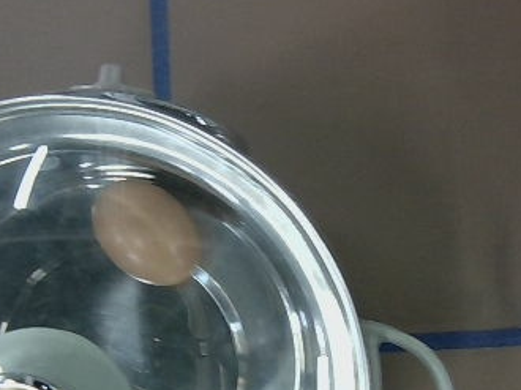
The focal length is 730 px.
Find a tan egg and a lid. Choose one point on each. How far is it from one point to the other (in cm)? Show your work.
Tan egg: at (146, 231), depth ≈ 32.0 cm
Lid: at (65, 269), depth ≈ 34.6 cm
Difference in the image plane ≈ 4.5 cm
Depth difference = 34.6 − 32.0 = 2.6 cm
Total distance = √(difference in the image plane² + depth difference²) = √(4.5² + 2.6²) = 5.2 cm
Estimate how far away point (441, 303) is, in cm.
41.1
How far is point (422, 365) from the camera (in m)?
0.414
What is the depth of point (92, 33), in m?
0.410
